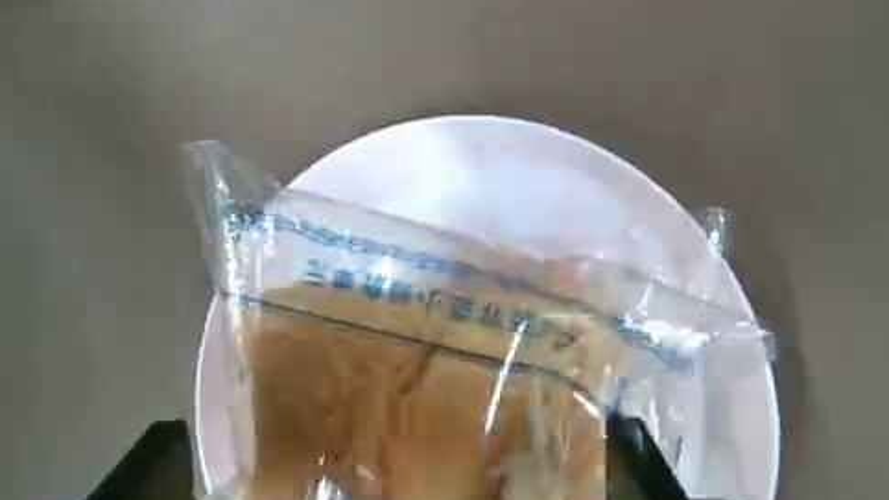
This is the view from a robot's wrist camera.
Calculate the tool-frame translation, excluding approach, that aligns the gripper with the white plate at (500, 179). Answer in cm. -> Right: 2.7 centimeters; up: 4.3 centimeters.
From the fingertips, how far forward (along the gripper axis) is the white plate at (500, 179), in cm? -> About 8.3 centimeters.
